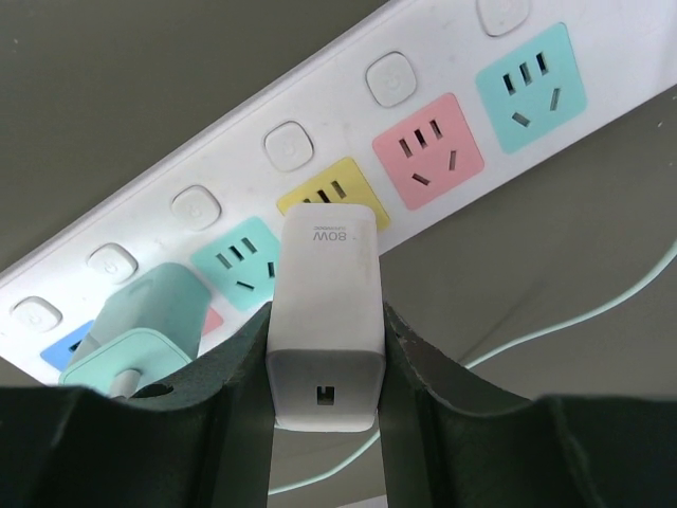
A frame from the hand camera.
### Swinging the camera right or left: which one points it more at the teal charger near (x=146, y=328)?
Left.

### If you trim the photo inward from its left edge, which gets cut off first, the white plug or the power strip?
The white plug.

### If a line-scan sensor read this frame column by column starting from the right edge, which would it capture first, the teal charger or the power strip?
The power strip.

